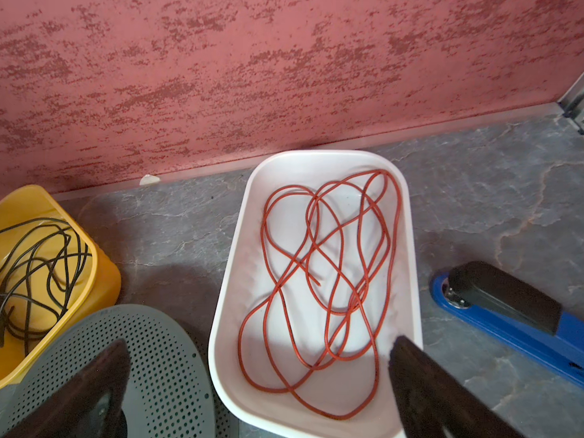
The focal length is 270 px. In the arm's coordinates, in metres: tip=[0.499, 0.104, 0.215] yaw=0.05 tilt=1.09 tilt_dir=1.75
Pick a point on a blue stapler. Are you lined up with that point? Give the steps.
Blue stapler: pixel (500, 304)
Where the gripper would land if lowered straight down: (305, 383)
Gap right in the picture ≈ 0.158 m
Gap up in the picture ≈ 0.042 m
Picture right, in the arm's axes = (cos(yaw), sin(yaw)) = (cos(0.05), sin(0.05)) = (0.999, 0.050)
Picture up, in the arm's axes = (-sin(yaw), cos(yaw)) = (-0.050, 0.999)
Move = gap right * picture right + gap up * picture up = 0.158 * (0.999, 0.050) + 0.042 * (-0.050, 0.999) = (0.156, 0.050) m
Goal = tip + move = (0.499, 0.104) + (0.156, 0.050) = (0.655, 0.154) m
Distance to move = sqrt(0.156^2 + 0.050^2) = 0.164 m
Lined up (within 0.02 m)? 0.164 >= 0.02, so no
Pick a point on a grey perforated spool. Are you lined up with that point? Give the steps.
Grey perforated spool: pixel (166, 408)
Where the gripper would land if lowered straight down: (305, 383)
Gap right in the picture ≈ -0.105 m
Gap up in the picture ≈ -0.016 m
Picture right, in the arm's axes = (cos(yaw), sin(yaw)) = (cos(0.05), sin(0.05)) = (0.999, 0.050)
Picture up, in the arm's axes = (-sin(yaw), cos(yaw)) = (-0.050, 0.999)
Move = gap right * picture right + gap up * picture up = -0.105 * (0.999, 0.050) + (-0.016) * (-0.050, 0.999) = (-0.104, -0.021) m
Goal = tip + move = (0.499, 0.104) + (-0.104, -0.021) = (0.395, 0.083) m
Distance to move = sqrt((-0.104)^2 + (-0.021)^2) = 0.106 m
Lined up (within 0.02 m)? 0.106 >= 0.02, so no
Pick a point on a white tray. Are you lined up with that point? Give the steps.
White tray: pixel (335, 390)
Where the gripper would land if lowered straight down: (305, 383)
Gap right in the picture ≈ 0.026 m
Gap up in the picture ≈ -0.005 m
Picture right, in the arm's axes = (cos(yaw), sin(yaw)) = (cos(0.05), sin(0.05)) = (0.999, 0.050)
Picture up, in the arm's axes = (-sin(yaw), cos(yaw)) = (-0.050, 0.999)
Move = gap right * picture right + gap up * picture up = 0.026 * (0.999, 0.050) + (-0.005) * (-0.050, 0.999) = (0.026, -0.004) m
Goal = tip + move = (0.499, 0.104) + (0.026, -0.004) = (0.525, 0.100) m
Distance to move = sqrt(0.026^2 + (-0.004)^2) = 0.026 m
Lined up (within 0.02 m)? 0.026 >= 0.02, so no
